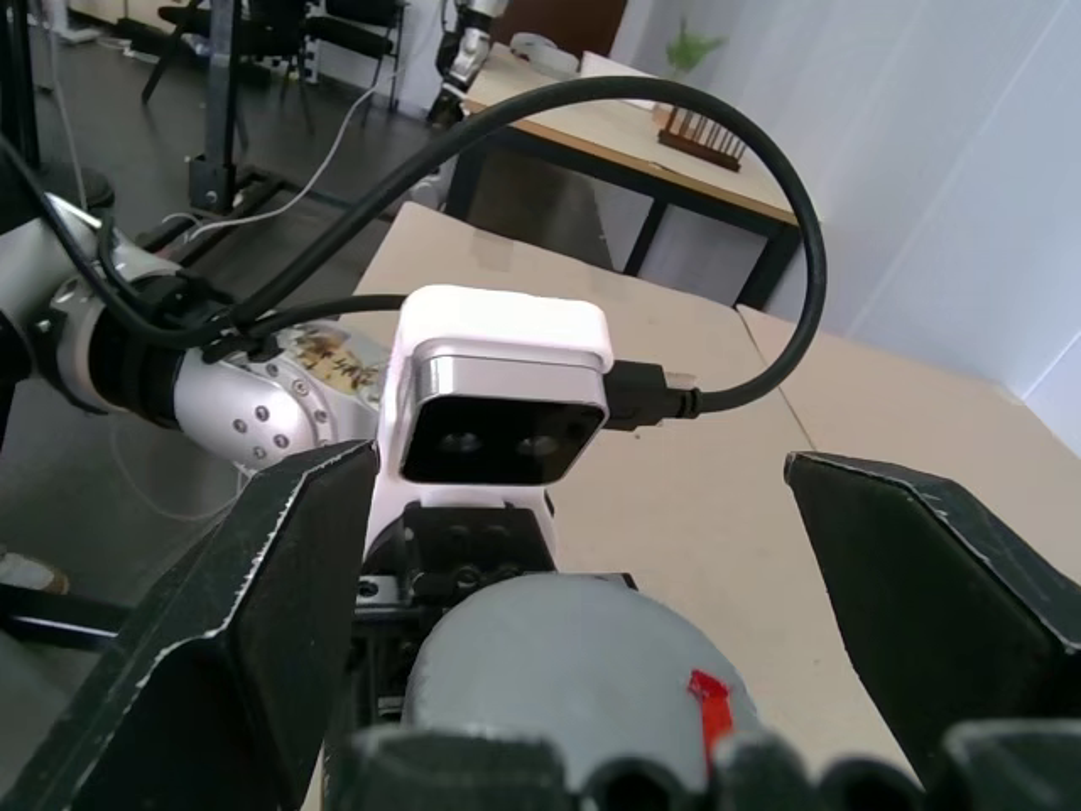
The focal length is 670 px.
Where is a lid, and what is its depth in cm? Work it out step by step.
Location: (564, 674)
Edges: (438, 624), (701, 726)
Size in pixels = sqrt((701 - 438)**2 + (726 - 624)**2) = 282 px
Actual size ~ 4.1 cm
Depth = focal length * actual size / size in pixels = 670 * 4.1 / 282 = 9.7 cm
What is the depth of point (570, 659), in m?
0.094
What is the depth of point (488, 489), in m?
0.167
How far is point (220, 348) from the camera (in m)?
0.209
